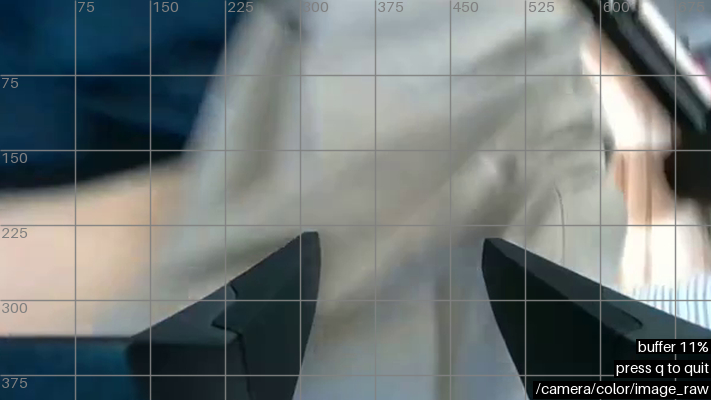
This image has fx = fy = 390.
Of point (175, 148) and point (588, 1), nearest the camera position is point (175, 148).
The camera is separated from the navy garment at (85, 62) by thirteen centimetres.
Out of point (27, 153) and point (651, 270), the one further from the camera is point (651, 270).
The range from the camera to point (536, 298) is eight centimetres.
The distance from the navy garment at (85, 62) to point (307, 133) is nine centimetres.
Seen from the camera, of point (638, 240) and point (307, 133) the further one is point (638, 240).
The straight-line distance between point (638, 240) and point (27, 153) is forty-three centimetres.
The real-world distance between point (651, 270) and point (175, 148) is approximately forty centimetres.
